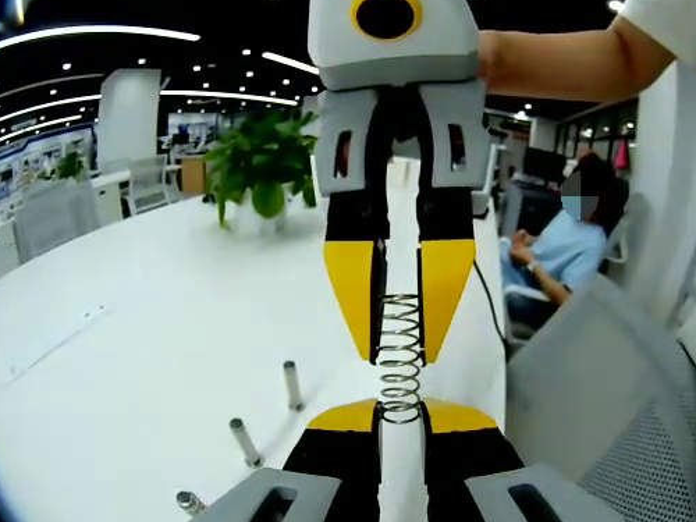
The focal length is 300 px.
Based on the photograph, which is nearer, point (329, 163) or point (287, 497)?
point (287, 497)

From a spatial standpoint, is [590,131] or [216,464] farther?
[590,131]

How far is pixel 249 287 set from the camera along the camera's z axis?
0.490m

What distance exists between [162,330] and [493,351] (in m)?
0.468

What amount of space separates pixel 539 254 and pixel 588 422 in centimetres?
96.0

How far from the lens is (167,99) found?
14.710 ft

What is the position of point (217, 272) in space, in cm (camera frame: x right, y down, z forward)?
(-25.5, 2.1, 53.6)

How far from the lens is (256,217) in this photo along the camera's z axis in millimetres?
701

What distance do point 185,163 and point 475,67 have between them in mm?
4702

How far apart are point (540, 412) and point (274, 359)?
0.998 feet

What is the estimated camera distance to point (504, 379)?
29.9 centimetres

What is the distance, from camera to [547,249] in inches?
36.33

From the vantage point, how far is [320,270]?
0.562m

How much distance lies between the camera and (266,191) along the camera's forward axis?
627mm

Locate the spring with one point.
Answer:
(398, 348)

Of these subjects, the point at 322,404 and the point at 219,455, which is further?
the point at 322,404

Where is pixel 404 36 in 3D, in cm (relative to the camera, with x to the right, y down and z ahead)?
(2.0, -9.5, 9.7)

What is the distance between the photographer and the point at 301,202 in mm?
1079

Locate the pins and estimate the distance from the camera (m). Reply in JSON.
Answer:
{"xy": [244, 441], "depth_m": 0.189}
